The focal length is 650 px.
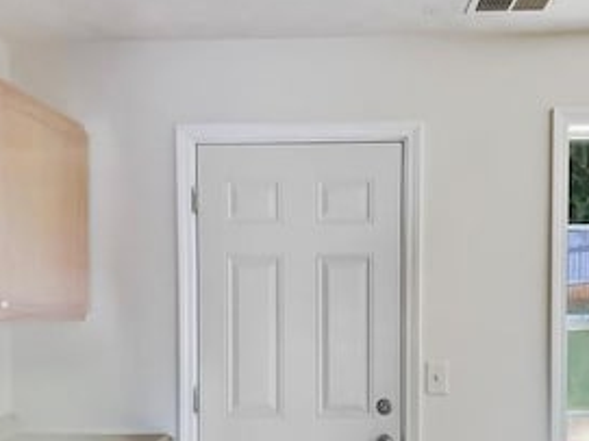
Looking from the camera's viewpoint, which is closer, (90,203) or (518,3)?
(518,3)

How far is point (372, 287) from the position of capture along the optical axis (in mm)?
2392

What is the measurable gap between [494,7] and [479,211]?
0.69 m

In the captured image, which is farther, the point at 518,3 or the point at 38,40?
the point at 38,40

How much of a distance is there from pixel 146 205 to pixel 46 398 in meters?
0.84

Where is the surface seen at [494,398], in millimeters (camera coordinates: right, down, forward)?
(748, 667, 2289)

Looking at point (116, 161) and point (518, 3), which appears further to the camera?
point (116, 161)

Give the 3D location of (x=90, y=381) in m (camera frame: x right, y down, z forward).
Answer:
(-0.78, 0.63, 2.49)

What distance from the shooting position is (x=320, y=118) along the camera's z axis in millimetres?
2484

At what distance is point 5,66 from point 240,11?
0.98 m

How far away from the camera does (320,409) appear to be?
238cm

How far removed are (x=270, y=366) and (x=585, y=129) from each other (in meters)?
1.48

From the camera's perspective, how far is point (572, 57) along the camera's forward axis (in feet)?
7.86

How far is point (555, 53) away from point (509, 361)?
1149mm

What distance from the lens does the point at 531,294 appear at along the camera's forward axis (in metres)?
2.31

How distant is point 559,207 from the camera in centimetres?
232

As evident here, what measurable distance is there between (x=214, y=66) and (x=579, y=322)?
169 cm

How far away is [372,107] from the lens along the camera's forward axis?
247 centimetres

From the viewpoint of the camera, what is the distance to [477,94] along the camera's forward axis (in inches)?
95.4

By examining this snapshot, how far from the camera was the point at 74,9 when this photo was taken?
7.67 ft

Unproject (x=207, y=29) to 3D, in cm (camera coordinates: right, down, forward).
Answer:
(-30, -67, 247)
